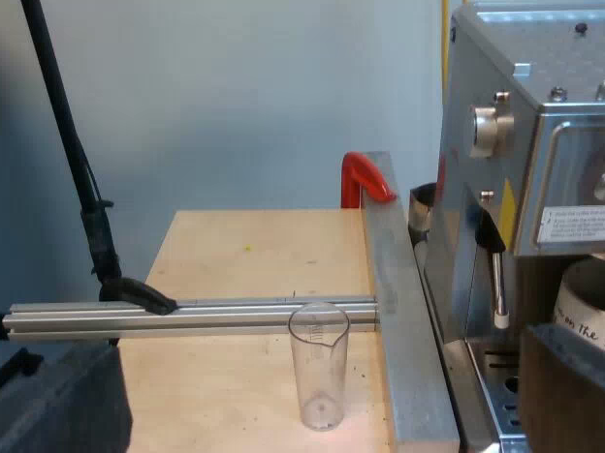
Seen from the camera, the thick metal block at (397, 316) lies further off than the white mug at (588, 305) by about 140 millimeters.
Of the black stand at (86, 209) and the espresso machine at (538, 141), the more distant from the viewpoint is the black stand.
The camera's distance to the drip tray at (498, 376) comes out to 495 millimeters.
